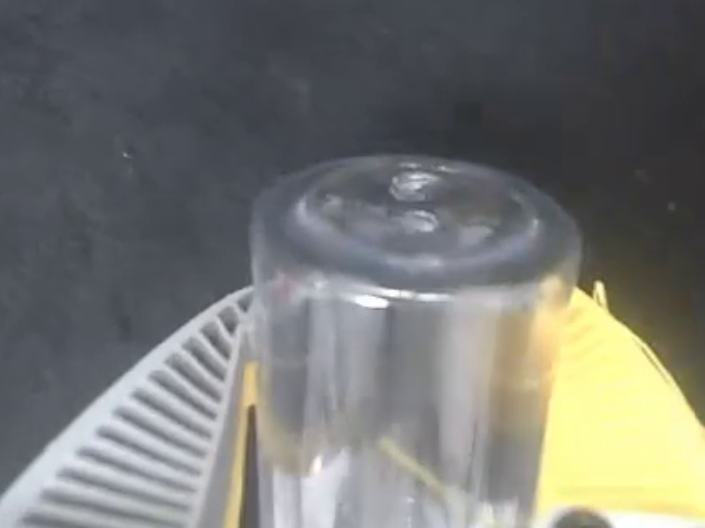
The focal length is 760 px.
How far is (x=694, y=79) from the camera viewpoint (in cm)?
12.3

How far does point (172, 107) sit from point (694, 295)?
0.341ft

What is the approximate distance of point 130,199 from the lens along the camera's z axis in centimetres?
13.7

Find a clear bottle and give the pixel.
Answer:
[402,378]

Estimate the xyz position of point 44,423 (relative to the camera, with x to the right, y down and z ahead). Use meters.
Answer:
(-0.065, 0.033, 0.165)

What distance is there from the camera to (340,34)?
0.121 meters

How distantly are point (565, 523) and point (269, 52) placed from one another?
0.273 ft

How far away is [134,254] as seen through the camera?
14.3 centimetres

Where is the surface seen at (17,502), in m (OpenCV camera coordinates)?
(-0.036, 0.025, 0.085)

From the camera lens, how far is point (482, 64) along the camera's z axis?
0.123 metres

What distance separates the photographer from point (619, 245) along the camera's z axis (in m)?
0.140

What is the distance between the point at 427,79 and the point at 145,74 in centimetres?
4.7

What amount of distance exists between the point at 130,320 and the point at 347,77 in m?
0.065

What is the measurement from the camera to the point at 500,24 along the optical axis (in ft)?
0.392

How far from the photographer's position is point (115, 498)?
0.088 m
